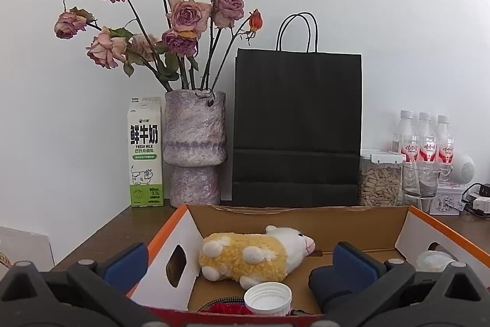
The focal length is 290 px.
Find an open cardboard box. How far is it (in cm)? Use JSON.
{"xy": [449, 235], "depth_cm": 27.1}
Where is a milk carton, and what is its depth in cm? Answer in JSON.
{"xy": [145, 154], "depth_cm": 58.5}
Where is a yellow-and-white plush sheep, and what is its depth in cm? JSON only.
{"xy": [255, 255], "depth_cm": 28.3}
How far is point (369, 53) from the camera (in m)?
0.619
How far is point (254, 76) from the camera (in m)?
0.545
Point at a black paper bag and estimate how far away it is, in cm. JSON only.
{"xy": [298, 130], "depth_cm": 55.2}
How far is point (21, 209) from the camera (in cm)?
72.8
